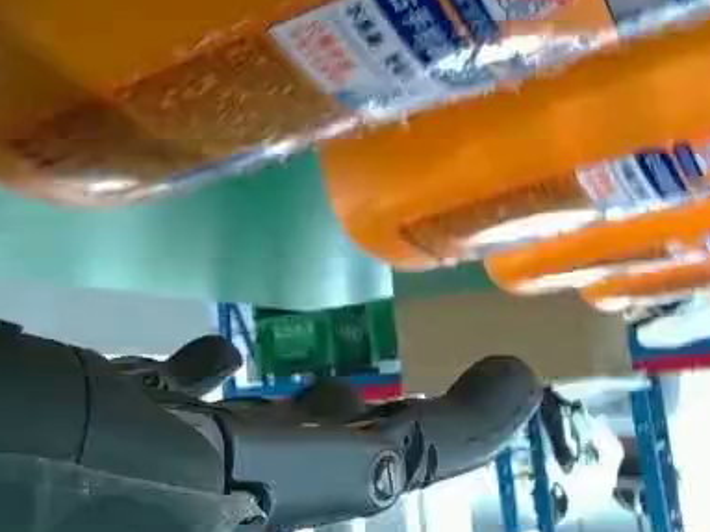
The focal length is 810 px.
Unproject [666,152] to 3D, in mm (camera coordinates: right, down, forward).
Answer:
(86, -32, 222)

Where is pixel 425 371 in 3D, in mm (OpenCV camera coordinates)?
(78, 116, 911)

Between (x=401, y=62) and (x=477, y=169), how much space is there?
105 millimetres

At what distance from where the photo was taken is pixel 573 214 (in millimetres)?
253

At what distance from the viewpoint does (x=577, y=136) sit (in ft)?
0.73

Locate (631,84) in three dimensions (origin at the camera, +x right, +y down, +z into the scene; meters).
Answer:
(0.073, -0.048, 0.211)

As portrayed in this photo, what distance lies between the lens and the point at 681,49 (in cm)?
20.5

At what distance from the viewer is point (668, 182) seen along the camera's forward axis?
23.6cm

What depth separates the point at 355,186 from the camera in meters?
0.25

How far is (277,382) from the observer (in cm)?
285.1

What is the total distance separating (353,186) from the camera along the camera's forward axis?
250 mm

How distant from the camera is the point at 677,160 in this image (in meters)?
0.23

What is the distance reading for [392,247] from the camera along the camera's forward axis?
0.27 meters
